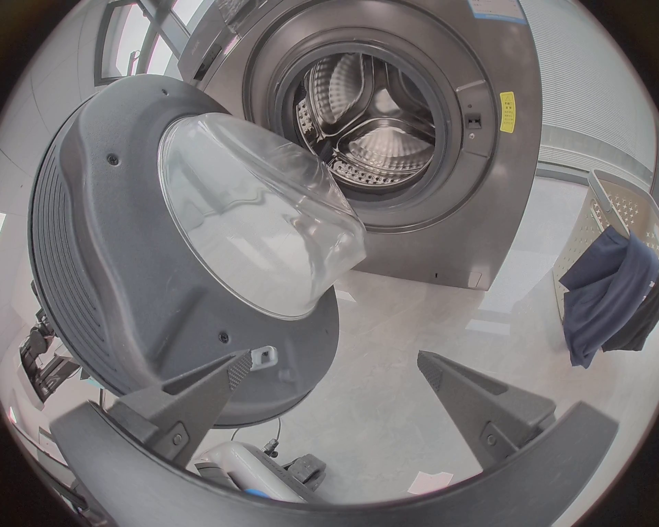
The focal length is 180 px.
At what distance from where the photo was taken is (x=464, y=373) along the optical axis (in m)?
0.06

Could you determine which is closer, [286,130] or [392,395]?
[286,130]

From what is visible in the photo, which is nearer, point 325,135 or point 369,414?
point 369,414

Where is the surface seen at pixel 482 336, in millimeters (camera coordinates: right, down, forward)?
(411, 197, 372)

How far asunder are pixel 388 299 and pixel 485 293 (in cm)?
31.0

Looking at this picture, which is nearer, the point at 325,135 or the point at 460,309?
the point at 460,309

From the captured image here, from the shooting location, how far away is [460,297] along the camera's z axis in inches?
18.15

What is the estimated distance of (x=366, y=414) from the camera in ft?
1.27

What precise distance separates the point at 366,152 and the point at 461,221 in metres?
0.40

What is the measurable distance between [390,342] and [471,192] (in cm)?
43.2

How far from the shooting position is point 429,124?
14.86 inches

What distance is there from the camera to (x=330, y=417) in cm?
41.7

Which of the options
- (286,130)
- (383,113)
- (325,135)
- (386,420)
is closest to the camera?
(286,130)

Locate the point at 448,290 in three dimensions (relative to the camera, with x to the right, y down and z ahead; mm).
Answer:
(367, 85, 492)

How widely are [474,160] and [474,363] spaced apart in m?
0.46

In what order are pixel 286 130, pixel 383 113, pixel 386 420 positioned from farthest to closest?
pixel 383 113
pixel 386 420
pixel 286 130

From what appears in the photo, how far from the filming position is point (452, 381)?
0.07 meters

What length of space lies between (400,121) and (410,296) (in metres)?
0.54

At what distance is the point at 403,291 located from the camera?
0.56 metres

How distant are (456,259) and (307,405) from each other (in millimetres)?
593

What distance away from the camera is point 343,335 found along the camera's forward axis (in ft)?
1.86

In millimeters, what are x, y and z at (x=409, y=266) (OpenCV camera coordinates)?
(231, 10, 494)

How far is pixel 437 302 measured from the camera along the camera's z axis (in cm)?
49.0
